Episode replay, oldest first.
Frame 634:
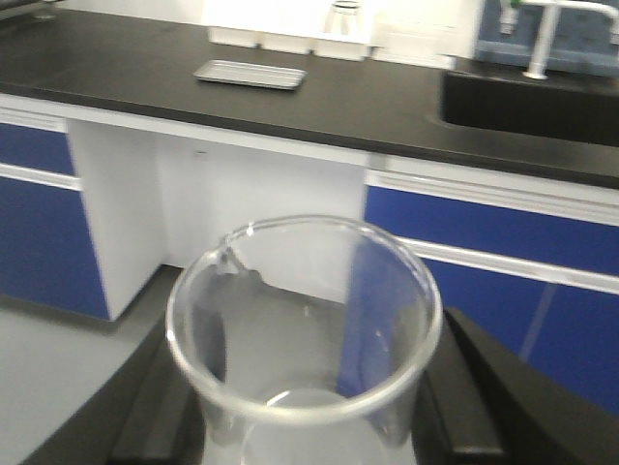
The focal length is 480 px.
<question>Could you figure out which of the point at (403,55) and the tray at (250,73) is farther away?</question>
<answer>The point at (403,55).</answer>
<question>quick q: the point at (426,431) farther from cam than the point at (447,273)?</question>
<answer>No.</answer>
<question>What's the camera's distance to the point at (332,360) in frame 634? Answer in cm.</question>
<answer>13.8 centimetres.</answer>
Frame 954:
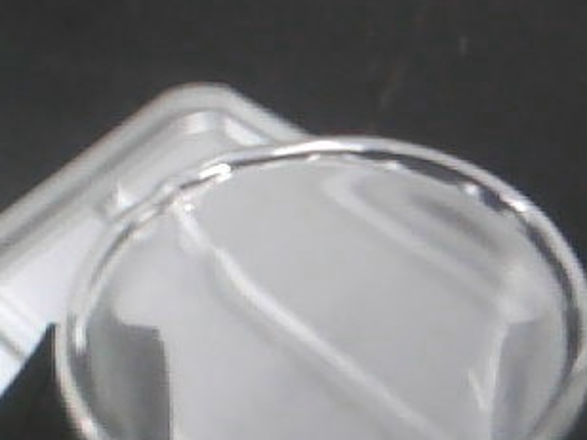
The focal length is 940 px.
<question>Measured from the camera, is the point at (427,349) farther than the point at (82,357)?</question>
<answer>Yes.</answer>
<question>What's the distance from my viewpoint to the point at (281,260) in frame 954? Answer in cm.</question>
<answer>13.0 centimetres.</answer>
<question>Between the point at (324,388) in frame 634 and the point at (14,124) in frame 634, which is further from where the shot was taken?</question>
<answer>The point at (14,124) in frame 634.</answer>
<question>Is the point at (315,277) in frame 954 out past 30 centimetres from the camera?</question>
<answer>No.</answer>
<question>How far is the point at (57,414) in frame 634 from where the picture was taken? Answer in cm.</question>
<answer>120.2 centimetres.</answer>
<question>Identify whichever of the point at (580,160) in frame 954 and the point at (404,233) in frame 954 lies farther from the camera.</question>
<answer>The point at (580,160) in frame 954.</answer>
